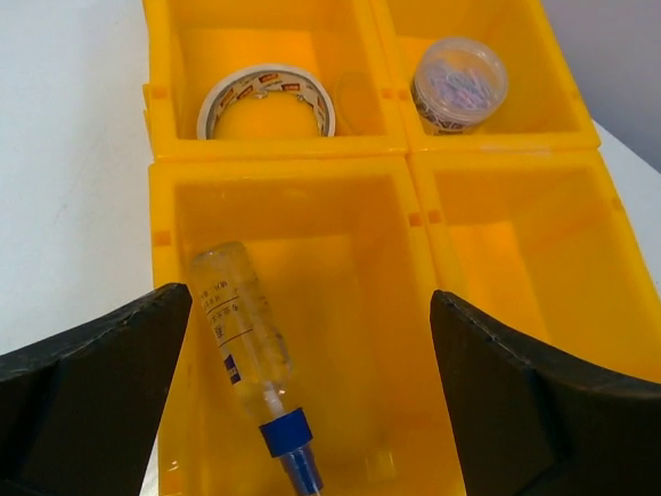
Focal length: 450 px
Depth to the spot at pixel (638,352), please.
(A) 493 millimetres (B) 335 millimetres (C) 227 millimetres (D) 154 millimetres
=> (C)
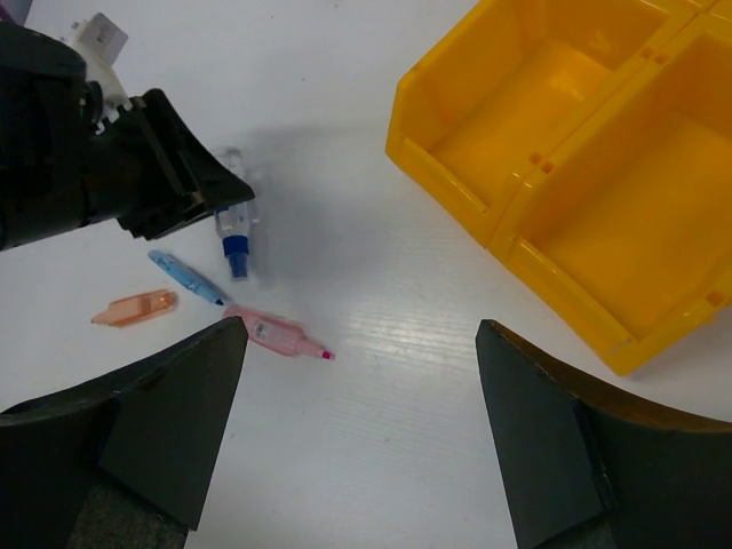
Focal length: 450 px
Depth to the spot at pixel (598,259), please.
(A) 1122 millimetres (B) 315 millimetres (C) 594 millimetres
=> (B)
